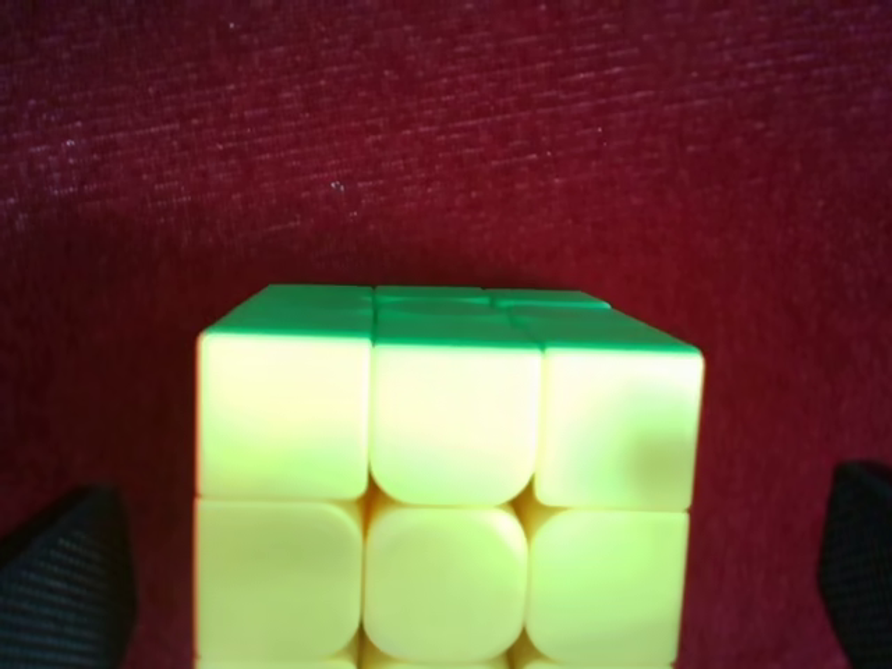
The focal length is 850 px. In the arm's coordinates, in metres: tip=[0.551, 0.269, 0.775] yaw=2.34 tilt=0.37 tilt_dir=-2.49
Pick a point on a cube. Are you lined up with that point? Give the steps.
Cube: pixel (446, 488)
Where the gripper would land: (476, 533)
Gap right in the picture ≈ -0.004 m
Gap up in the picture ≈ 0.011 m
Picture right, in the arm's axes = (cos(yaw), sin(yaw)) = (cos(2.34), sin(2.34)) = (-0.696, 0.718)
Picture up, in the arm's axes = (-sin(yaw), cos(yaw)) = (-0.718, -0.696)
Move = gap right * picture right + gap up * picture up = -0.004 * (-0.696, 0.718) + 0.011 * (-0.718, -0.696) = (-0.005, -0.011) m
New position = tip + move = (0.551, 0.269) + (-0.005, -0.011) = (0.546, 0.258) m
Length of the move = sqrt((-0.005)^2 + (-0.011)^2) = 0.012 m
Lined up (within 0.02 m)? 0.012 < 0.02, so yes
